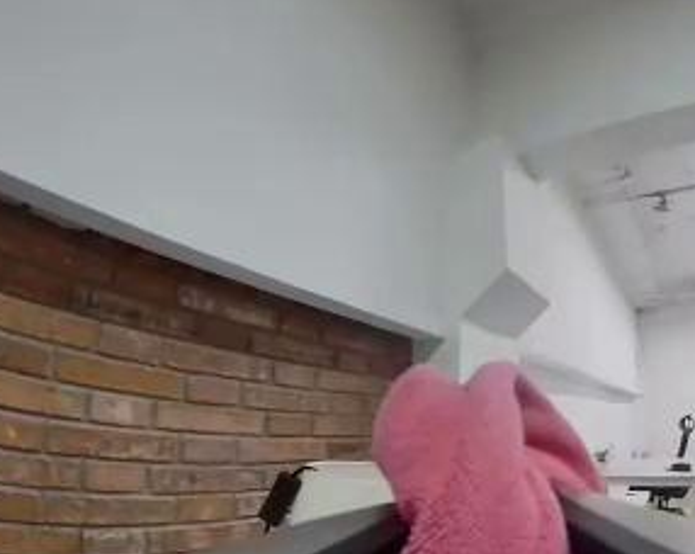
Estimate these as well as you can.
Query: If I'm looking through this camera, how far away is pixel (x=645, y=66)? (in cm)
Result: ~91.5 centimetres.
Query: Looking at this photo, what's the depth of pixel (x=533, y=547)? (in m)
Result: ~0.058 metres.
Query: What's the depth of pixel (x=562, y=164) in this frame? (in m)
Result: ~1.225 metres.
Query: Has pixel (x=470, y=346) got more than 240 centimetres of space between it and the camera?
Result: No.
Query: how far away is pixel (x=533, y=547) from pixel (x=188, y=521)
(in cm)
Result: ~79.2 centimetres.
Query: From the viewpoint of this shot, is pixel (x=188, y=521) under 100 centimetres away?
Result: Yes.
